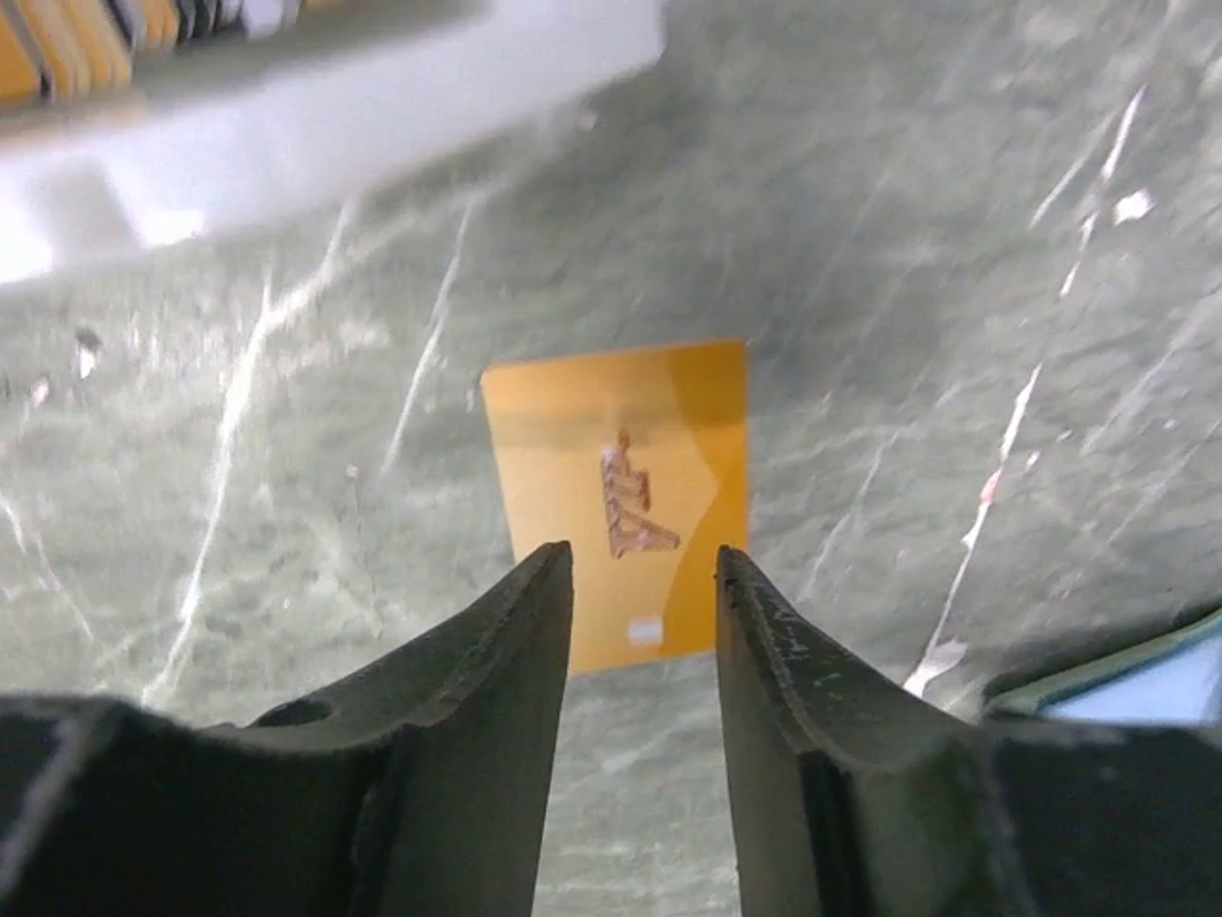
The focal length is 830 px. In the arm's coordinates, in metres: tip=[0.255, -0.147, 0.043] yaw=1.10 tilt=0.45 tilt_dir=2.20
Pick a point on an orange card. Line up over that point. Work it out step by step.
Orange card: pixel (619, 425)
Going straight down, the gripper lands at: (614, 468)
Offset right in the picture ≈ 0.001 m
Offset up in the picture ≈ 0.011 m
Picture right, in the arm's axes = (cos(yaw), sin(yaw)) = (cos(1.10), sin(1.10)) = (0.454, 0.891)
Picture up, in the arm's axes = (-sin(yaw), cos(yaw)) = (-0.891, 0.454)
Move = offset right × picture right + offset up × picture up = 0.001 × (0.454, 0.891) + 0.011 × (-0.891, 0.454) = (-0.009, 0.006) m
Target = tip + move = (0.255, -0.147) + (-0.009, 0.006) = (0.246, -0.141) m
Length of the move = √((-0.009)² + 0.006²) = 0.011 m
Lined up before moving (within 0.02 m)? 0.011 < 0.02, so yes
